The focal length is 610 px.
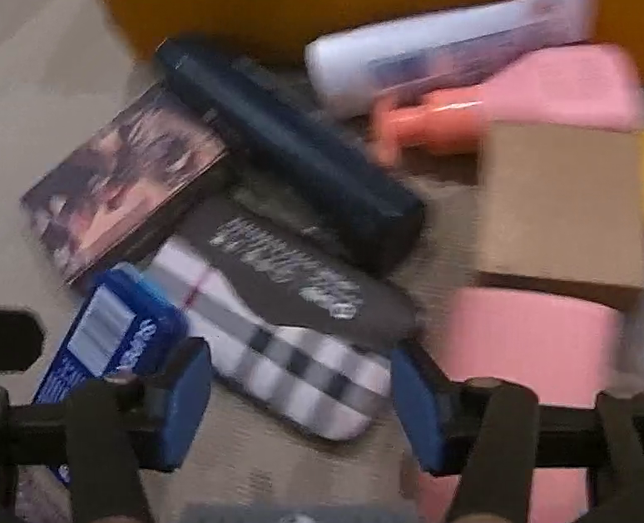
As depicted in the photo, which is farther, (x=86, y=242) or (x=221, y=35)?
(x=221, y=35)

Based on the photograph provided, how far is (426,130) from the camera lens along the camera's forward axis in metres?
0.24

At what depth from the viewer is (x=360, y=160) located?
0.23m

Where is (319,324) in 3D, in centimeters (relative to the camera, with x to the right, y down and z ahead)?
(-0.1, 2.2, 21.8)

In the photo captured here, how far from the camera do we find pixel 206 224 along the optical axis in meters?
0.24

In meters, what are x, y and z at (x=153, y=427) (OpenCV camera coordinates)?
(-0.024, 0.025, 0.088)

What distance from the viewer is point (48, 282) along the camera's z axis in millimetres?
277

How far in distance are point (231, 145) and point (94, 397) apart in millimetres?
174

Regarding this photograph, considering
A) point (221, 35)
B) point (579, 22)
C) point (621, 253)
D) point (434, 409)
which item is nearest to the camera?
point (434, 409)

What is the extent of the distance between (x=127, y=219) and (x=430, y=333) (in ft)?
0.41

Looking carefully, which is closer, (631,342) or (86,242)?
(631,342)

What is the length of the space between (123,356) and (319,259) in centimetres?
7.9

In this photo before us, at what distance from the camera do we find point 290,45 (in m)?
0.28

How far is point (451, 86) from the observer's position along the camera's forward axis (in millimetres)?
247

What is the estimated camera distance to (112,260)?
0.779 ft

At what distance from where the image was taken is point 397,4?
9.66 inches

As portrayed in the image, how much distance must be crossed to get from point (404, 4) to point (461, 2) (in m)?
0.02

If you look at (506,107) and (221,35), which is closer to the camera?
(506,107)

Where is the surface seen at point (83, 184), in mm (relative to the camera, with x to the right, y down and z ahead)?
(-98, -31, 243)

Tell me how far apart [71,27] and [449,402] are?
1.176 feet

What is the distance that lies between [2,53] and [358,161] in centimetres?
28.0

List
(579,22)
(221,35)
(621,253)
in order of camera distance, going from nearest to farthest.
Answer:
(621,253) → (579,22) → (221,35)

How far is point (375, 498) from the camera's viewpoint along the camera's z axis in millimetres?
209
